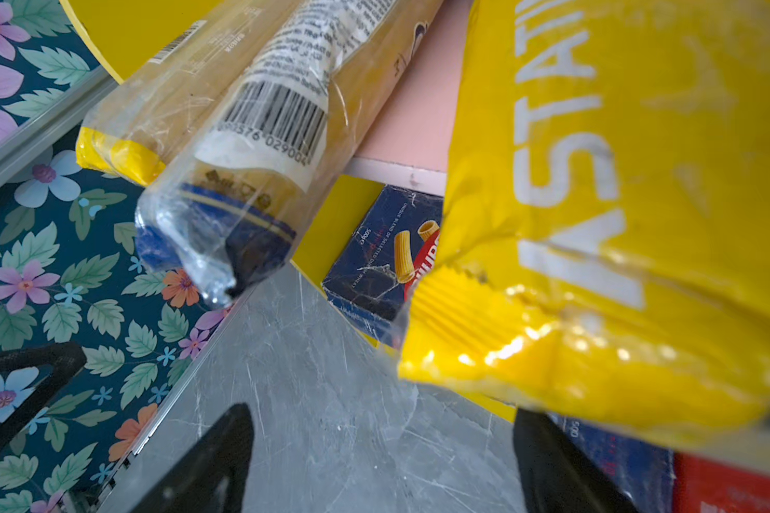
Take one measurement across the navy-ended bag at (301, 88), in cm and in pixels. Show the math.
Real size ~ 4.6 cm
Edge pixels: (256, 57), (366, 132)
Size in pixels = sqrt((366 - 256)**2 + (132 - 57)**2) = 133 px
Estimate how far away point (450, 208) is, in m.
0.074
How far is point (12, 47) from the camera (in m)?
0.420
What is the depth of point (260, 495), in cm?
46.5
